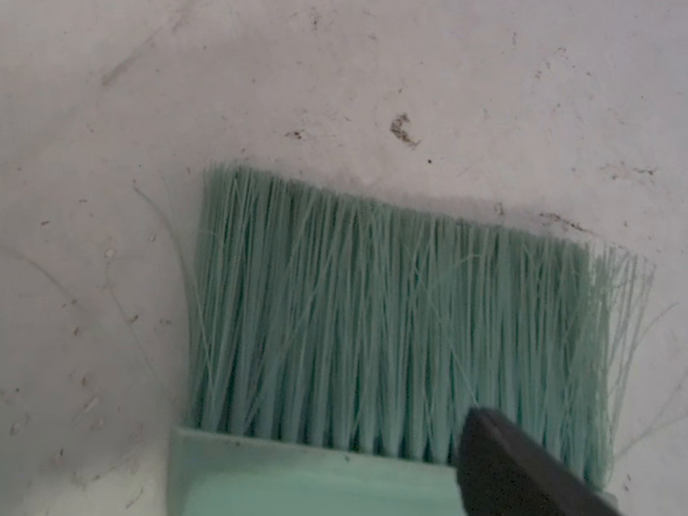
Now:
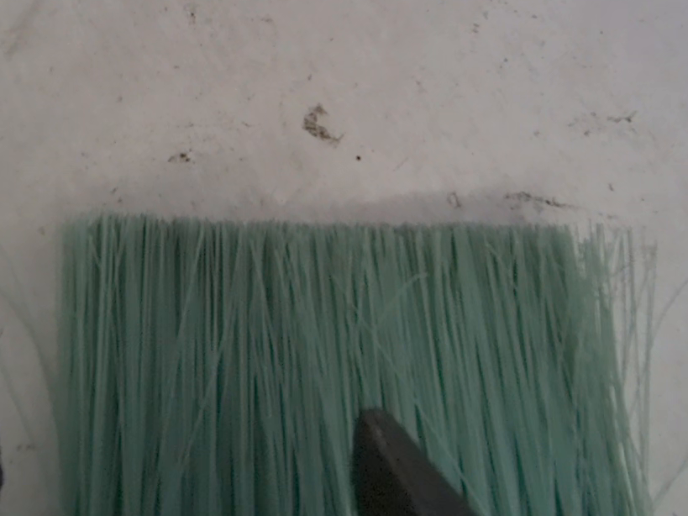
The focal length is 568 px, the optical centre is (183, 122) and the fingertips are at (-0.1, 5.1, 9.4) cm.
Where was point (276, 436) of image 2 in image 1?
[348, 350]
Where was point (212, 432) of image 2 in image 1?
[304, 338]
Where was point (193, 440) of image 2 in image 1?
[291, 341]
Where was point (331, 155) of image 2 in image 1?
[409, 155]
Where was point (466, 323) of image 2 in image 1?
[497, 300]
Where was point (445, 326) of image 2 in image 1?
[481, 299]
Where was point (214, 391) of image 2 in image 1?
[308, 310]
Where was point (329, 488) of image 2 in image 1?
[381, 394]
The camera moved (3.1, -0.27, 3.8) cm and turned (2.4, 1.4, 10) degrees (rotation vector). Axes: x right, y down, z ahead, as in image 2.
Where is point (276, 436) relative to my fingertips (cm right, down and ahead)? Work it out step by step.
Match in image 1: (348, 350)
Lens distortion: small
With the camera's turn undone = (348, 350) rotated by (-2.4, -1.4, -10) degrees = (375, 345)
Parallax in x = 375 - 276 = 99 px
Pixels from centre = 375 - 183 = 192 px
Depth = (focal length * move right - pixels from centre * move ahead) / parallax = (568 * 3.1 - 192 * 3.8) / 99 = (1760.8 - 729.6) / 99 = 1031.2 / 99 = 10.4 cm
Right of the camera ≈ 1.7 cm
Down from the camera ≈ 5.4 cm
From the fingertips = (right, down, depth) - fingertips = (1.7, 5.4, 10.4) - (-0.1, 5.1, 9.4) = (1.8, 0.3, 1.0) cm
Between the fingers? maybe
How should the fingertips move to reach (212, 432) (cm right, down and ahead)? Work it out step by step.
Match in image 1: (304, 338)
Lens distortion: small
With the camera's turn undone = (304, 338) rotated by (-2.4, -1.4, -10) degrees = (329, 341)
Parallax in x = 329 - 212 = 117 px
Pixels from centre = 329 - 183 = 146 px
Depth = (focal length * move right - pixels from centre * move ahead) / parallax = (568 * 3.1 - 146 * 3.8) / 117 = (1760.8 - 554.8) / 117 = 1206 / 117 = 10.3 cm
Right of the camera ≈ 0.5 cm
Down from the camera ≈ 5.3 cm
From the fingertips = (right, down, depth) - fingertips = (0.5, 5.3, 10.3) - (-0.1, 5.1, 9.4) = (0.6, 0.2, 0.9) cm
Between the fingers? maybe
